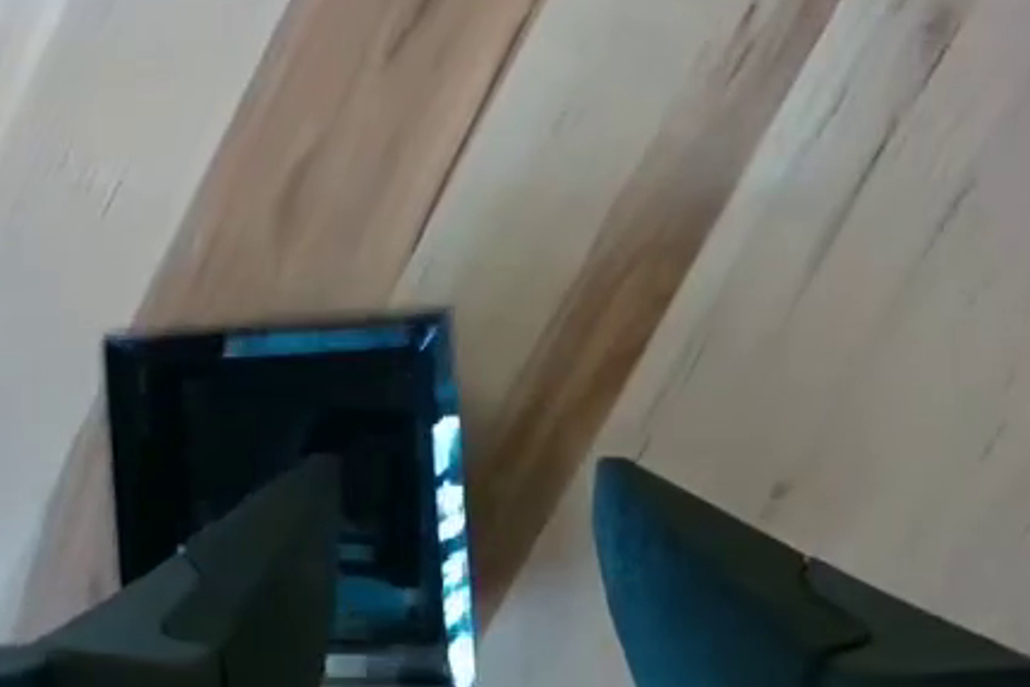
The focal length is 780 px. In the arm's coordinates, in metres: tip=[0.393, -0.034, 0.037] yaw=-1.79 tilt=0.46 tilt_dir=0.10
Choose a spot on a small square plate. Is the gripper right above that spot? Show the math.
Small square plate: pixel (226, 429)
Spot straight below the gripper: (493, 483)
Offset right in the picture ≈ -0.047 m
Offset up in the picture ≈ 0.010 m
Picture right, in the arm's axes = (cos(yaw), sin(yaw)) = (cos(-1.79), sin(-1.79)) = (-0.217, -0.976)
Picture up, in the arm's axes = (-sin(yaw), cos(yaw)) = (0.976, -0.217)
Move = offset right × picture right + offset up × picture up = -0.047 × (-0.217, -0.976) + 0.010 × (0.976, -0.217) = (0.020, 0.044) m
Goal = tip + move = (0.393, -0.034) + (0.020, 0.044) = (0.413, 0.010) m
Distance to move = √(0.020² + 0.044²) = 0.048 m
Lined up (within 0.02 m)? 0.048 ≥ 0.02, so no
